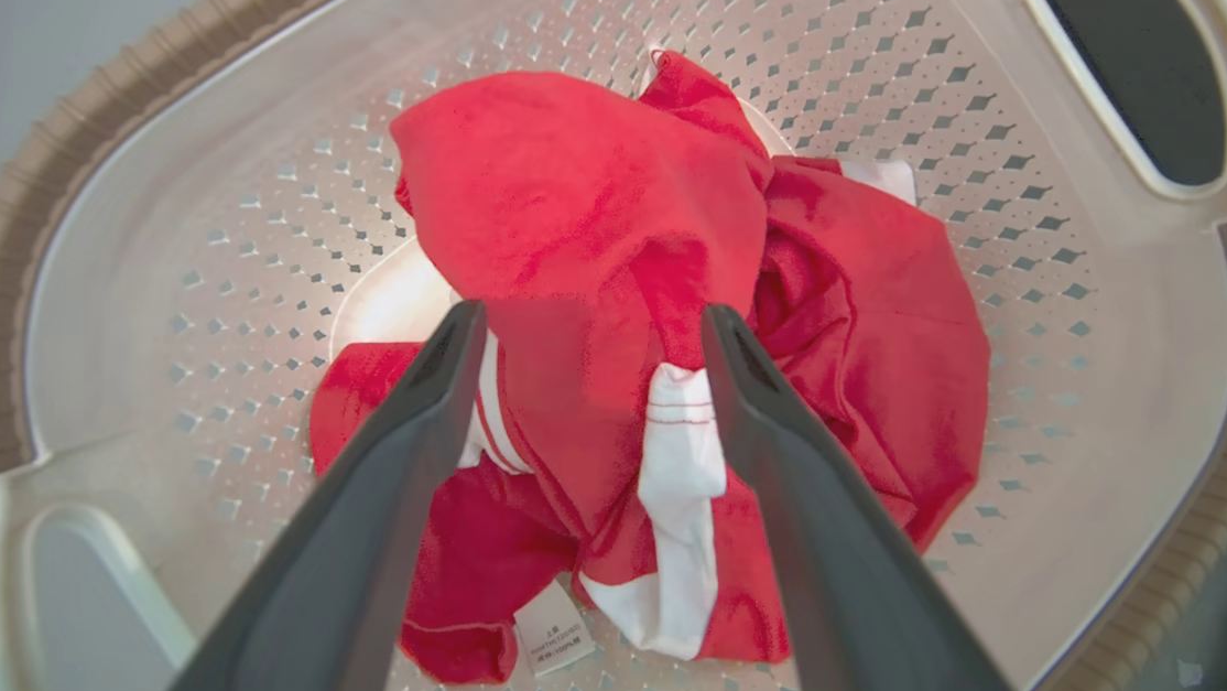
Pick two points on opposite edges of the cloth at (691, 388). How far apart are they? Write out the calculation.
True size ≈ 22.1 cm
Opposite edges: (687, 60), (696, 655)
Apparent size = √((696 - 687)² + (655 - 60)²) = 595 px
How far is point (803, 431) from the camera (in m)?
0.078
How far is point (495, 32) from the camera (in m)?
0.162
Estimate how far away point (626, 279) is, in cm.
14.7
